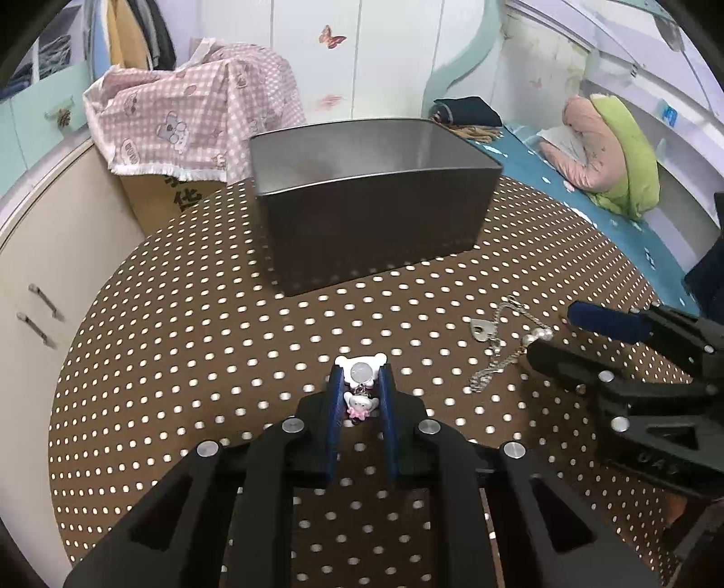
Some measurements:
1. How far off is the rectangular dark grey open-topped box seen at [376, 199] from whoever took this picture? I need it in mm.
About 129 mm.
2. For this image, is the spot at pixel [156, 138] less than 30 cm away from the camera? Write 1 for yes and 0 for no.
0
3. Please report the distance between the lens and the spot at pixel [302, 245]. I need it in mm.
About 135 mm.
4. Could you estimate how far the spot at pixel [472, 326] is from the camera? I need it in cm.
About 15.3 cm.
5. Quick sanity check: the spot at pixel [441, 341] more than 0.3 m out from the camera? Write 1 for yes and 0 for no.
0
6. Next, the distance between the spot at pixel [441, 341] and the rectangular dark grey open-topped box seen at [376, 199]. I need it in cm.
About 8.1 cm.
